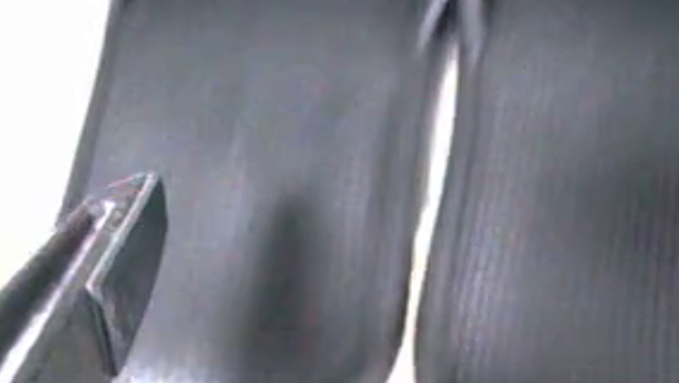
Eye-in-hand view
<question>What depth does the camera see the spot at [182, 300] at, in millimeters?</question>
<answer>191</answer>
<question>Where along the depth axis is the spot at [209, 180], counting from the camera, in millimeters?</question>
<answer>201</answer>
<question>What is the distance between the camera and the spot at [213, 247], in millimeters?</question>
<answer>196</answer>
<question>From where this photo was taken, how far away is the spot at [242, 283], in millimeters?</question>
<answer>191</answer>
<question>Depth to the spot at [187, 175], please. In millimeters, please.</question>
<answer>203</answer>
